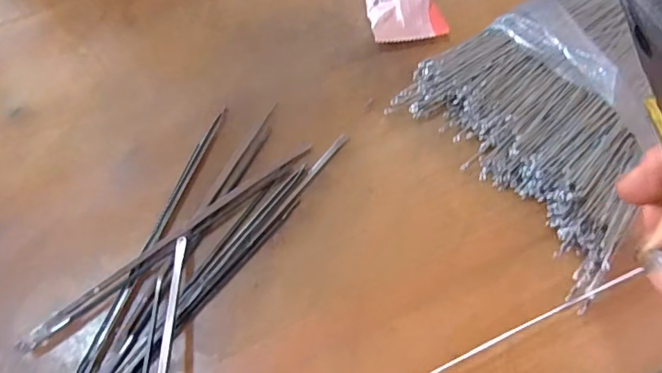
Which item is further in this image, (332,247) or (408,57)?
(408,57)

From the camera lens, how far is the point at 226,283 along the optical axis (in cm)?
27.1

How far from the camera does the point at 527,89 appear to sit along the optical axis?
317 millimetres

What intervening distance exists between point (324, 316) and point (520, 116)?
170 millimetres

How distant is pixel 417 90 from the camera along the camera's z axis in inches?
12.48

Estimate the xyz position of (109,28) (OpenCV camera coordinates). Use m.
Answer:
(-0.157, -0.112, 0.328)

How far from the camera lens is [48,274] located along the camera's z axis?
26.0 centimetres

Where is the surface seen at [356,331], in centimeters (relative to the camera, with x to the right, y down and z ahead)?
(1.3, 7.6, 27.1)

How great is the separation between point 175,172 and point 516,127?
0.210 m

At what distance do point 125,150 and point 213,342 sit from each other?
0.420 feet

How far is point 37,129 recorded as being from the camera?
29.0cm

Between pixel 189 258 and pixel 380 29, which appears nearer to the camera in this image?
pixel 189 258

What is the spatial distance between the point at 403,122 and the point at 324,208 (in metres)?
0.081

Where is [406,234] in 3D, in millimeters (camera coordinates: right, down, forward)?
(43, 27, 298)

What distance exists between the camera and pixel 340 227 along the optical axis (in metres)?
0.291

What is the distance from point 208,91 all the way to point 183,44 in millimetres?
44

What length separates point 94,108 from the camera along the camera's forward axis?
0.302 m

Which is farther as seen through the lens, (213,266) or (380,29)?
(380,29)

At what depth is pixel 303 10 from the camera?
356 mm

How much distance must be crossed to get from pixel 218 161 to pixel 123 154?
5.9 cm

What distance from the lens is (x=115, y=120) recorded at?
0.301m
